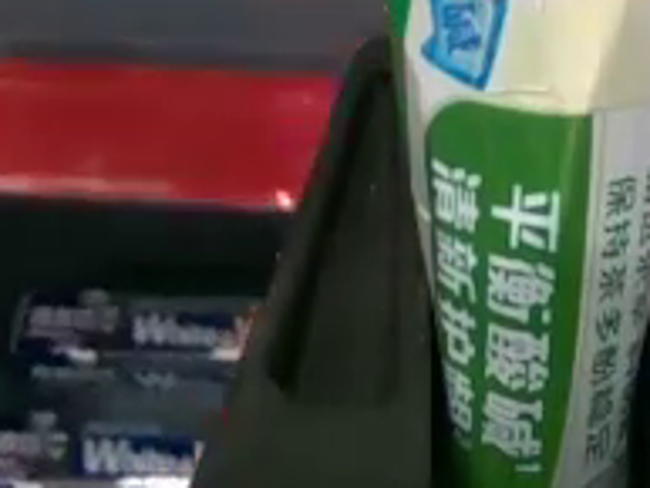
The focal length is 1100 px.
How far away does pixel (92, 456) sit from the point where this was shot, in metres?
0.642 metres
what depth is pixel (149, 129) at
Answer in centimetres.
33.0 centimetres
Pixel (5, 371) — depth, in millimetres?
698 millimetres
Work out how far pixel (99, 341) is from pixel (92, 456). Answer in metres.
0.070 metres
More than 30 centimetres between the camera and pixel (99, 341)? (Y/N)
Y
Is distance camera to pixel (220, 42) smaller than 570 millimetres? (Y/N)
Y
